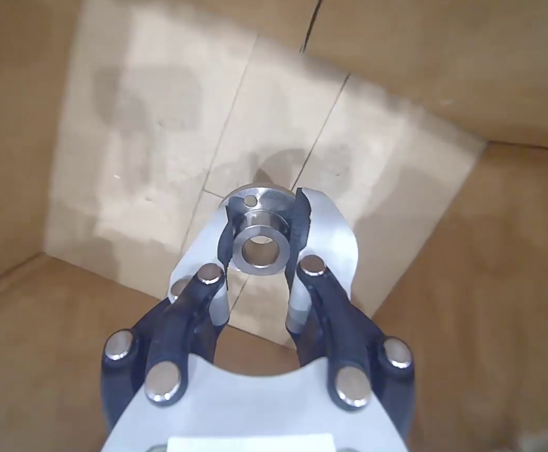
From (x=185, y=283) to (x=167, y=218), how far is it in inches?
4.81

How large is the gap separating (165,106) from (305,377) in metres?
0.18

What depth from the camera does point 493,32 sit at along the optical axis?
0.06 m

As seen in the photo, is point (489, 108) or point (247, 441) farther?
point (489, 108)

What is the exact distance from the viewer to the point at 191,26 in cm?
14.5

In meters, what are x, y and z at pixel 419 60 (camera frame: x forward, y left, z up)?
(0.094, -0.059, 0.066)

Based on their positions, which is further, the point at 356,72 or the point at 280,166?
the point at 280,166

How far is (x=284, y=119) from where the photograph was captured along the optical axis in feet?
0.54

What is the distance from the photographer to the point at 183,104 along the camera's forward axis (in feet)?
0.54

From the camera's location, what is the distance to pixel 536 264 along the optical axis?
111 mm

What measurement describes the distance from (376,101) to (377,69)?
0.127ft

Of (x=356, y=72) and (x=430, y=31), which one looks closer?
(x=430, y=31)

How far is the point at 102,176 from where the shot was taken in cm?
18.3

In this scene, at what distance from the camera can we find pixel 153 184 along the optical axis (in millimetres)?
184

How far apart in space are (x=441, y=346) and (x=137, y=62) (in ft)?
0.84

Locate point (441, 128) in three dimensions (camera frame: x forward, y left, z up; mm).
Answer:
(165, -114, 66)

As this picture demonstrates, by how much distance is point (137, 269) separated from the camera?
0.21m
